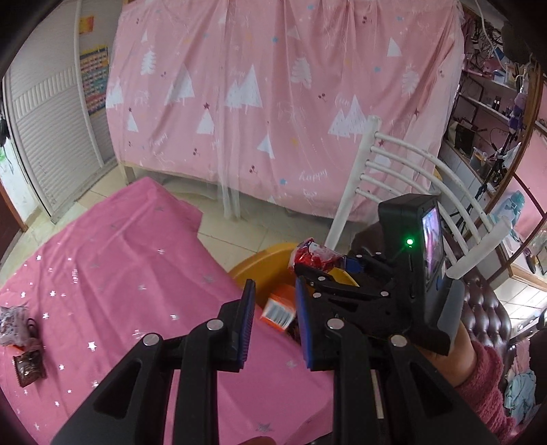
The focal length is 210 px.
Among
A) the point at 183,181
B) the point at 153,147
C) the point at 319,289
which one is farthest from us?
the point at 183,181

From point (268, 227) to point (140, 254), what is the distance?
1.060 m

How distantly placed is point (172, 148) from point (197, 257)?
1130 millimetres

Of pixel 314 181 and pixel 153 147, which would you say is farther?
pixel 153 147

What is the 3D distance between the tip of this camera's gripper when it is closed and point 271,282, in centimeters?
28.9

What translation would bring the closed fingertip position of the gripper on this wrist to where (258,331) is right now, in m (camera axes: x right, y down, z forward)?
(-0.014, 0.050, 0.037)

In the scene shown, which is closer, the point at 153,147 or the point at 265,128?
the point at 265,128

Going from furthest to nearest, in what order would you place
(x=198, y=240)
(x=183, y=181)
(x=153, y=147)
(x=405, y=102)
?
1. (x=183, y=181)
2. (x=153, y=147)
3. (x=405, y=102)
4. (x=198, y=240)

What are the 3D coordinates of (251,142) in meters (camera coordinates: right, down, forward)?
(-0.111, -0.433, 0.939)

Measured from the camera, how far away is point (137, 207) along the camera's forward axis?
0.818 feet

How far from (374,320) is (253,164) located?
3.163ft

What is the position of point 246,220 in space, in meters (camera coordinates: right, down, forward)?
(-0.174, -0.080, 1.280)

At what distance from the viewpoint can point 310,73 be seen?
0.743 metres

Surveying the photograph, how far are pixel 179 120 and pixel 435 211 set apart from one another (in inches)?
48.08

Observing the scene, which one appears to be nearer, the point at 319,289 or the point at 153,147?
the point at 319,289

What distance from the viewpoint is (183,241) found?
0.731 feet

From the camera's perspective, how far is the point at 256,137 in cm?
92.0

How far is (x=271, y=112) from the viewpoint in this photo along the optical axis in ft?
2.735

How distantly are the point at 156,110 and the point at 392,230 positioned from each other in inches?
51.75

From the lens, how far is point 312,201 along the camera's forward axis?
1.003m

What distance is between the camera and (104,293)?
0.541 ft

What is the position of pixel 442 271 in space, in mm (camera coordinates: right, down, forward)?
(146, 33, 137)

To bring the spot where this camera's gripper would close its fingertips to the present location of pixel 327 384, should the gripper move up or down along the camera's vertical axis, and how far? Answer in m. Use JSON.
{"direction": "down", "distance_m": 0.090}

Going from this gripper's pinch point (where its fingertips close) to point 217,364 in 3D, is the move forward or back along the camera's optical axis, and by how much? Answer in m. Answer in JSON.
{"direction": "back", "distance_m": 0.069}

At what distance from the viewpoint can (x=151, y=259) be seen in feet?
0.663

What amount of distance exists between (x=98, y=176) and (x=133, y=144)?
852 millimetres

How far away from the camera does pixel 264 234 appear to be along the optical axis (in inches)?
48.07
